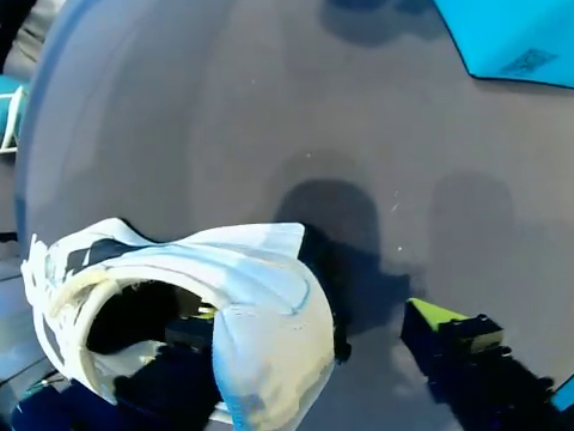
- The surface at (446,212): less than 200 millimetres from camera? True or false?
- True.
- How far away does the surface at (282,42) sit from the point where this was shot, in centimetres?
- Approximately 16.0 centimetres.
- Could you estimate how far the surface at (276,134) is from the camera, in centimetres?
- Approximately 16.2 centimetres.
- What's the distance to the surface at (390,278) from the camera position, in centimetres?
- Approximately 15.5 centimetres.
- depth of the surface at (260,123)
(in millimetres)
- Approximately 164 millimetres.
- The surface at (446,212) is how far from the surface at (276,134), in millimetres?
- Approximately 128 millimetres.
